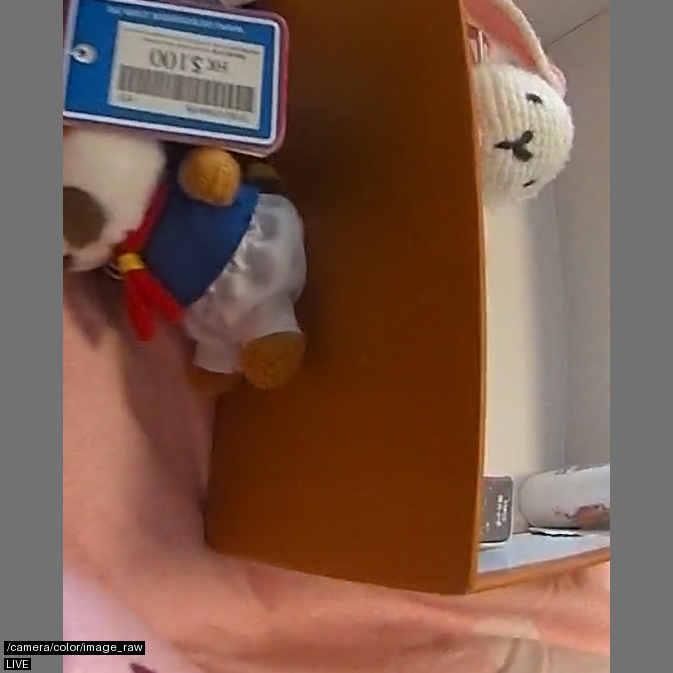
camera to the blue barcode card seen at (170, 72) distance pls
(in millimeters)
About 169 mm from the camera.
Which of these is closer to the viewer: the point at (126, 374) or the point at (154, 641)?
The point at (154, 641), it seems.
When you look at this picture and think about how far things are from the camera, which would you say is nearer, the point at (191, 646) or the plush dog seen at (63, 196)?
The plush dog seen at (63, 196) is in front.
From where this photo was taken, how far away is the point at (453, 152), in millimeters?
Around 177 mm.
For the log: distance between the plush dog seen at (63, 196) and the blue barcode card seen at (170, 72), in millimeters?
Around 42 mm, point to point.
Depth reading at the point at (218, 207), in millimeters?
187 mm from the camera.
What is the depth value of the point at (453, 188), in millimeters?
175 mm from the camera.
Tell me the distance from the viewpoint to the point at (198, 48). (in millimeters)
It's roughly 172 mm from the lens.
